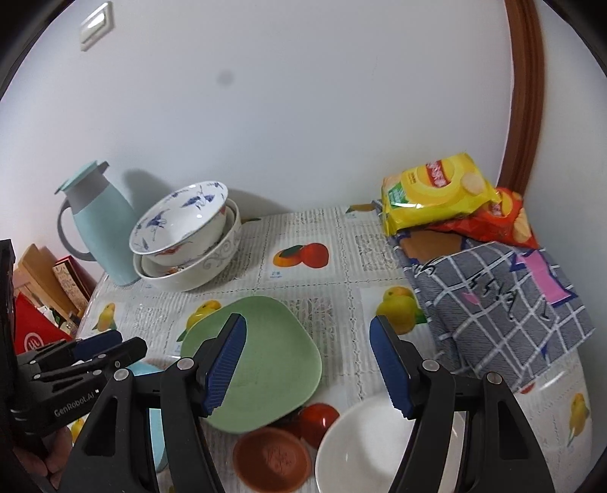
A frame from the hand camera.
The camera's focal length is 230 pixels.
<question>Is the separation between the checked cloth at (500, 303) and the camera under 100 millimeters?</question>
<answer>no</answer>
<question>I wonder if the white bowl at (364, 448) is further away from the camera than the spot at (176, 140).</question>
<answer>no</answer>
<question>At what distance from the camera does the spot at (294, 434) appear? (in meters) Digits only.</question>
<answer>0.182</answer>
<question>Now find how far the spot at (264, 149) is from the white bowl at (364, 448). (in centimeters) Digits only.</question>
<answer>42.6</answer>
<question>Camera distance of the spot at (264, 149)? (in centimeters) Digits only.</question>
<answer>36.0</answer>
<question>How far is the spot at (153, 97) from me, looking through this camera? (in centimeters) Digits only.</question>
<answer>25.9</answer>
